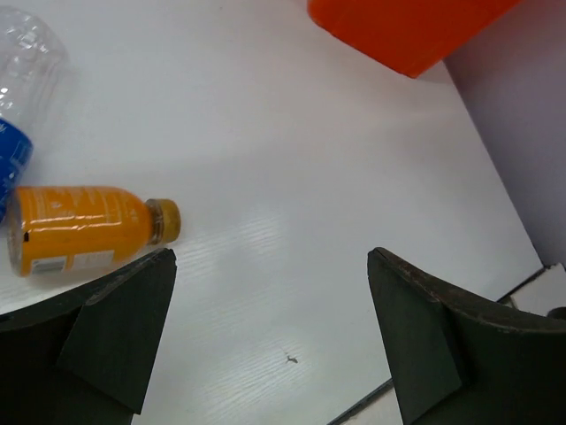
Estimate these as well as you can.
Query: Which half of the photo could you skip when looking for the bottle at (81, 227), left or right?
Result: Right.
Query: Trimming one side off the image so that the bottle at (81, 227) stays in, which side goes, the right or left?
Result: Right.
